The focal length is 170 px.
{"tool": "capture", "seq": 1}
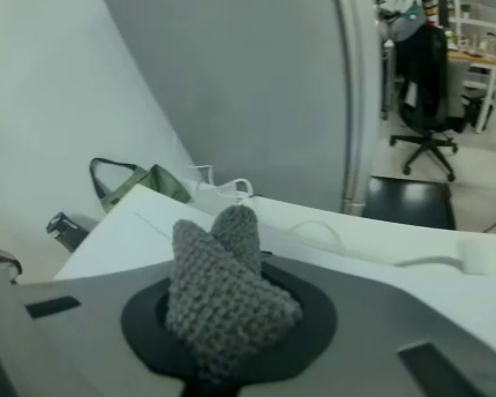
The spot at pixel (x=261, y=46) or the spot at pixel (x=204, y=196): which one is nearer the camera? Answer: the spot at pixel (x=261, y=46)
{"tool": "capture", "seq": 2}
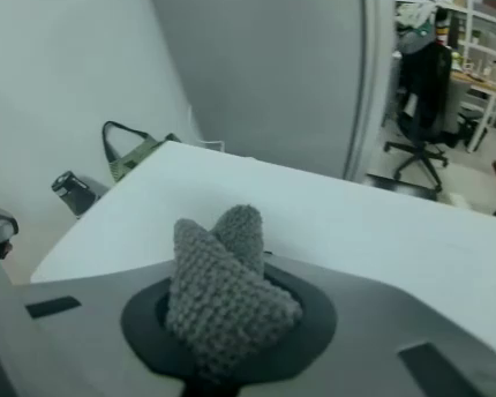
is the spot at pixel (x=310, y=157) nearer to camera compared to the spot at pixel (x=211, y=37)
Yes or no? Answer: no
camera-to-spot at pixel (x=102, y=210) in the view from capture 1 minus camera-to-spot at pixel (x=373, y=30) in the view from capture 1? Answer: roughly 299 millimeters
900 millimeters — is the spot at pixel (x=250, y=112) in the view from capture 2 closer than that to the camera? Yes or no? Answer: yes
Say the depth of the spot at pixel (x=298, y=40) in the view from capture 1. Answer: roughly 223 millimeters
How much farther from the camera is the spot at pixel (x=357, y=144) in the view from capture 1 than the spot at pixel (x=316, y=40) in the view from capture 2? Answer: 85 millimeters
